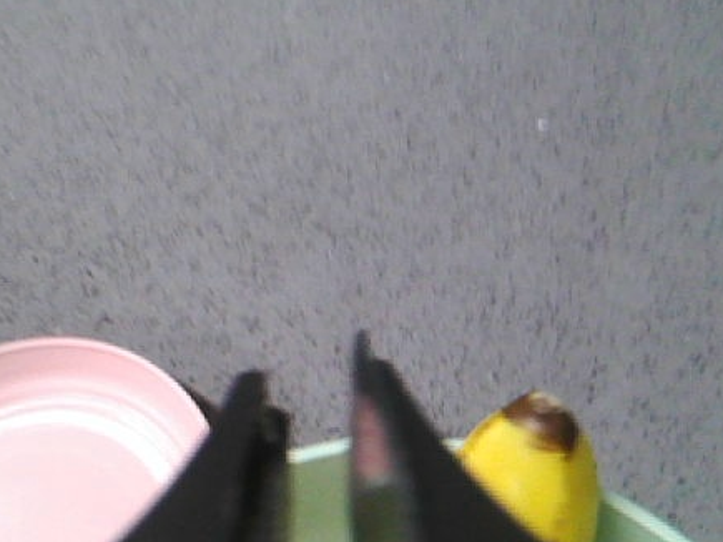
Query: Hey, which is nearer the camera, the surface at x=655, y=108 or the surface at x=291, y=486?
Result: It's the surface at x=291, y=486.
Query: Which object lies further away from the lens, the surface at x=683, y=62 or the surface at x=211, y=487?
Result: The surface at x=683, y=62 is further.
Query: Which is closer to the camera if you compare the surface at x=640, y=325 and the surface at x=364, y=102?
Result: The surface at x=640, y=325 sits closer.
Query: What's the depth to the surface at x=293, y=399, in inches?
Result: That's 13.7 inches.
